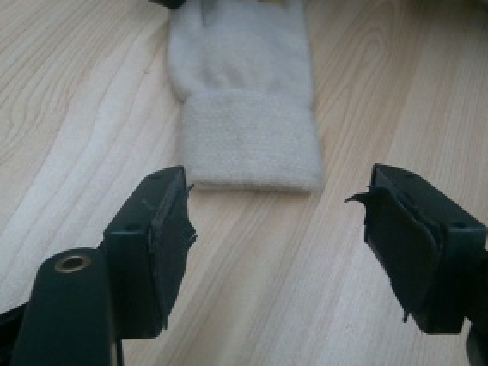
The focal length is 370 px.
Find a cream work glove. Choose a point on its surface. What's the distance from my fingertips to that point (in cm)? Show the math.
Where the fingertips would meet: at (271, 185), depth: about 10.8 cm
Cream work glove: at (239, 67), depth: about 21.2 cm
Forward = object depth - fingertip depth = 21.2 - 10.8 = 10.4 cm
Right of the fingertips: about -1.3 cm
Down from the fingertips: about -7.1 cm
Straight-line distance = sqrt(forward^2 + right^2 + down^2) = sqrt(10.4^2 + (-1.3)^2 + (-7.1)^2) = 12.7 cm
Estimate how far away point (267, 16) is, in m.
0.254
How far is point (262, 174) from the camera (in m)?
0.186
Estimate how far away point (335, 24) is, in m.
0.271
